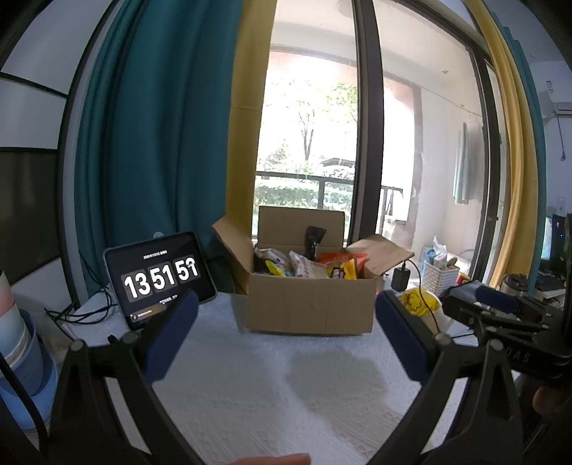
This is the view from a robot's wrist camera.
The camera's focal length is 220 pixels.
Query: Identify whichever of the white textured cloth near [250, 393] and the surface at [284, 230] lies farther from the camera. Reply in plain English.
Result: Between the white textured cloth near [250, 393] and the surface at [284, 230], the greater distance from the camera belongs to the surface at [284, 230].
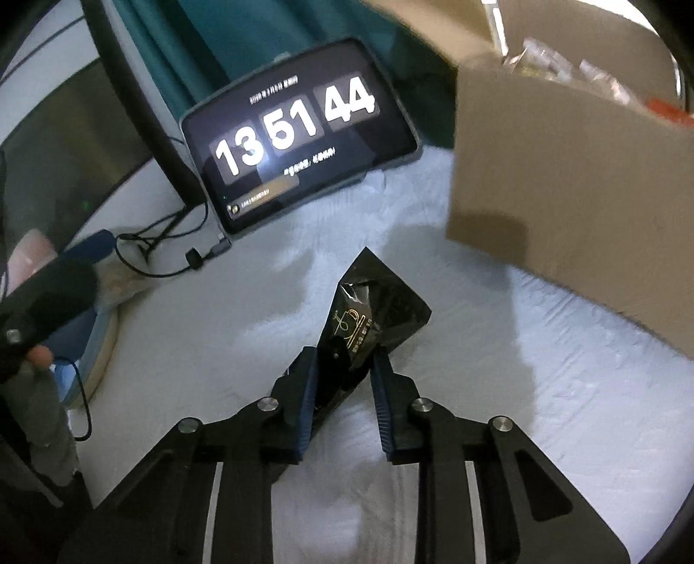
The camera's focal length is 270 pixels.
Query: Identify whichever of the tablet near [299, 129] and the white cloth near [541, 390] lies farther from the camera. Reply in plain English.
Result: Between the tablet near [299, 129] and the white cloth near [541, 390], the greater distance from the camera belongs to the tablet.
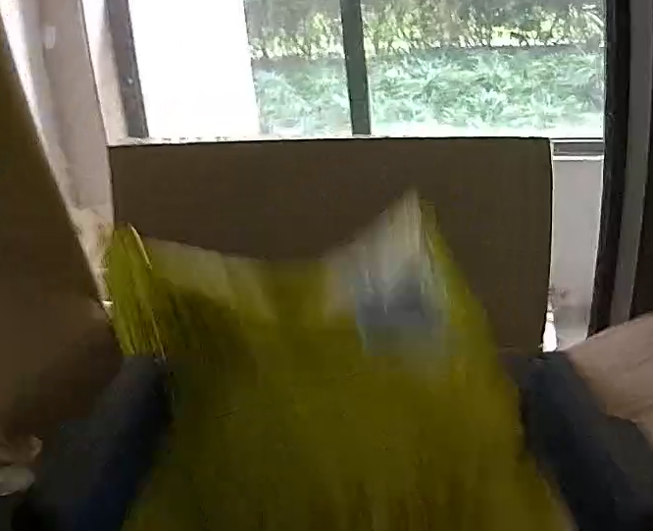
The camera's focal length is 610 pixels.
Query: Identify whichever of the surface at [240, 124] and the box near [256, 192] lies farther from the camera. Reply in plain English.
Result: Between the surface at [240, 124] and the box near [256, 192], the greater distance from the camera belongs to the surface at [240, 124].
